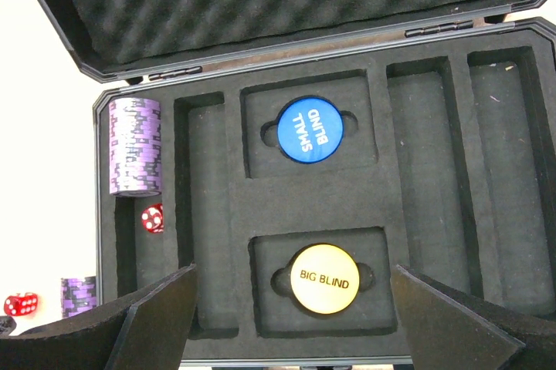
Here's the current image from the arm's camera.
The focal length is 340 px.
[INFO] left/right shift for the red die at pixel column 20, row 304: left 25.1 centimeters
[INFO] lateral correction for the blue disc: right
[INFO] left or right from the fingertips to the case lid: left
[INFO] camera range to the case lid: 25.1 centimeters
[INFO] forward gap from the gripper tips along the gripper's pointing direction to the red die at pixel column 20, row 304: 7.2 centimeters
